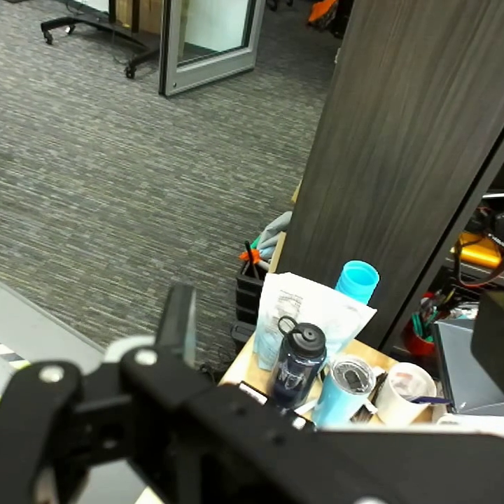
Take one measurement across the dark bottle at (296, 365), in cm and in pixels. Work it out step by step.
Actual size ≈ 8.5 cm
Edge pixels: (277, 359), (318, 372)
Apparent size = sqrt((318 - 277)^2 + (372 - 359)^2) = 43 px
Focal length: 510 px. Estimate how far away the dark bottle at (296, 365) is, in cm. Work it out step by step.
Distance from the camera = focal length * actual size / apparent size = 510 * 8.5 / 43 = 100.8 cm
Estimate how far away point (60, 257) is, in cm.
259.8
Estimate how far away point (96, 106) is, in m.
3.776
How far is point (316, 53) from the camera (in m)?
5.231
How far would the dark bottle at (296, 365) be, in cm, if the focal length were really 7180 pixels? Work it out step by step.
Distance from the camera = focal length * actual size / apparent size = 7180 * 8.5 / 43 = 1419.3 cm
